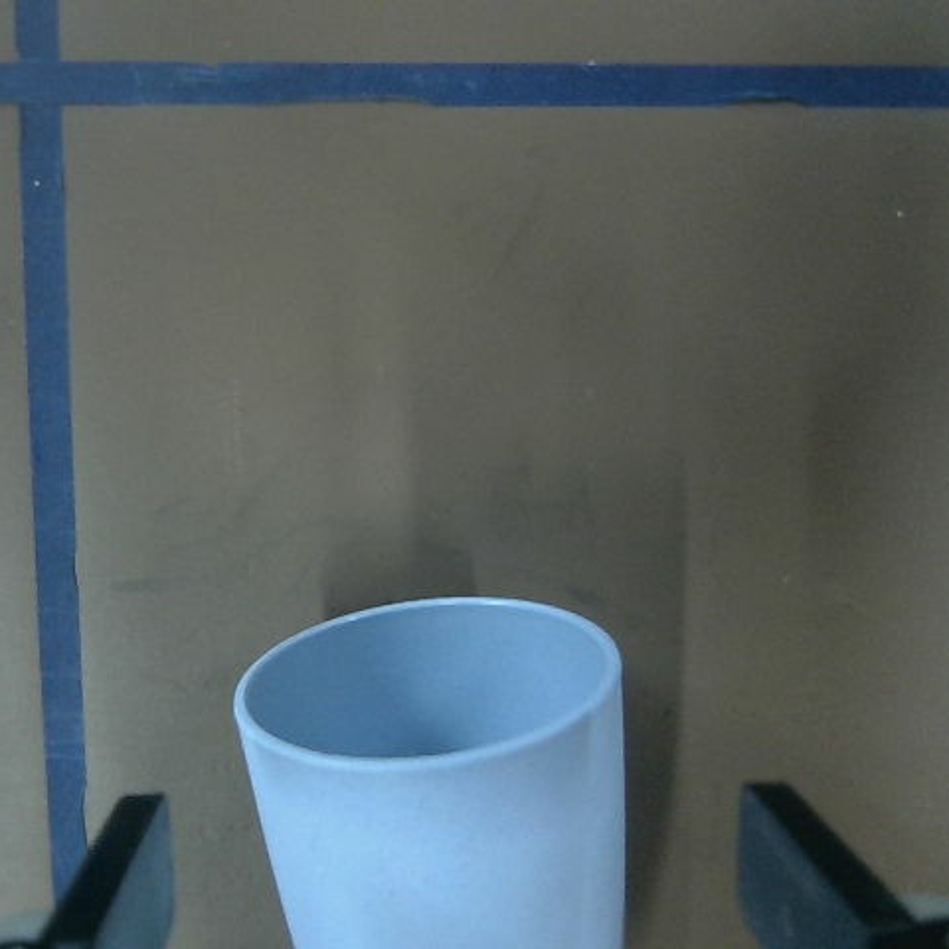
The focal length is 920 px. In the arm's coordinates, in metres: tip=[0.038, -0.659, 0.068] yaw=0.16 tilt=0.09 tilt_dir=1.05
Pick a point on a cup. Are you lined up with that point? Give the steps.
Cup: at (487, 835)
Where the gripper would land: (448, 808)
Error right in the picture ≈ 0.006 m
Error up in the picture ≈ -0.003 m
Picture right, in the arm's axes = (cos(yaw), sin(yaw)) = (cos(0.16), sin(0.16)) = (0.987, 0.159)
Picture up, in the arm's axes = (-sin(yaw), cos(yaw)) = (-0.159, 0.987)
Move = error right * picture right + error up * picture up = 0.006 * (0.987, 0.159) + (-0.003) * (-0.159, 0.987) = (0.006, -0.002) m
New position = tip + move = (0.038, -0.659) + (0.006, -0.002) = (0.044, -0.661) m
Length of the move = sqrt(0.006^2 + (-0.002)^2) = 0.006 m
Lined up (within 0.02 m)? 0.006 < 0.02, so yes
